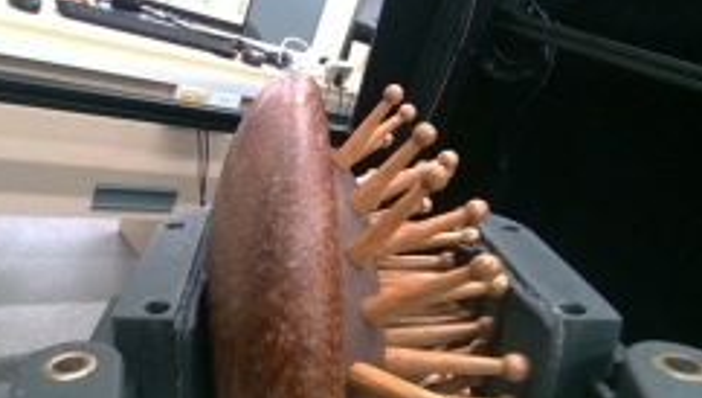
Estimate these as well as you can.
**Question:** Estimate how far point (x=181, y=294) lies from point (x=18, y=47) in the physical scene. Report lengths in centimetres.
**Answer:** 123.5 centimeters

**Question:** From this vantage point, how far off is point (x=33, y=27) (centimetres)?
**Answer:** 115.8 centimeters

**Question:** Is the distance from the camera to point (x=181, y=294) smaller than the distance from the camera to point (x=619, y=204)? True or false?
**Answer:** True

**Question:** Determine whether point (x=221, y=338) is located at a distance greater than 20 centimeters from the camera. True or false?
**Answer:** False

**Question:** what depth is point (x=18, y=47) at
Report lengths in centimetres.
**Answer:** 112.1 centimeters

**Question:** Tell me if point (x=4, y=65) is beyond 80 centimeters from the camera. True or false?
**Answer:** True

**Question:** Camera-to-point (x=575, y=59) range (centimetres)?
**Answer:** 137.1 centimeters

